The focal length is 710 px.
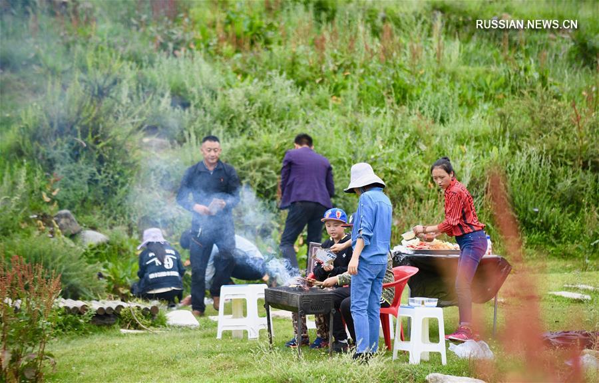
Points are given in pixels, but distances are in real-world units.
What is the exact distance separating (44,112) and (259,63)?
5.00 metres

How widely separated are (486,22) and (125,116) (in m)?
9.58

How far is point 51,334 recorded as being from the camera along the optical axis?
608cm

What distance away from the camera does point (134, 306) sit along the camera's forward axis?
25.8 ft

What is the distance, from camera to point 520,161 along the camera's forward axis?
468 inches

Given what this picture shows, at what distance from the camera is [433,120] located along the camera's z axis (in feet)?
44.8

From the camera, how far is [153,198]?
449 inches

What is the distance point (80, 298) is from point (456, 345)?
170 inches

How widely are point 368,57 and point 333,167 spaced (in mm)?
4209

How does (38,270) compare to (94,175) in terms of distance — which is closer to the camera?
(38,270)

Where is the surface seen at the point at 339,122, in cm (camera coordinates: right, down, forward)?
(75, -129, 1323)

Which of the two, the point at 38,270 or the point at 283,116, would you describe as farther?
the point at 283,116

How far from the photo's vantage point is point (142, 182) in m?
11.8

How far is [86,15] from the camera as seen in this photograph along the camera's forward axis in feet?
54.5

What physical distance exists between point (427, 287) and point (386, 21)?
11.9 metres

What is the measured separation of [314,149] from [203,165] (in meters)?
3.75

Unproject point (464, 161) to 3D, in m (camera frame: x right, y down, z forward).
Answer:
(2.78, -0.51, 11.99)

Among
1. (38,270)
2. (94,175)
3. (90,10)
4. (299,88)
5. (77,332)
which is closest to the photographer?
(38,270)

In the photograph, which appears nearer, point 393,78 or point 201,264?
point 201,264

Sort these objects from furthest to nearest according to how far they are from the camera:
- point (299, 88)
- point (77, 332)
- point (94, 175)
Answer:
point (299, 88)
point (94, 175)
point (77, 332)

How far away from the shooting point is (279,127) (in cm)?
1313

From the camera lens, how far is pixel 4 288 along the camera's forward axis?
5.23 meters

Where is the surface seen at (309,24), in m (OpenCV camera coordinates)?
(0.24, -3.82, 16.36)
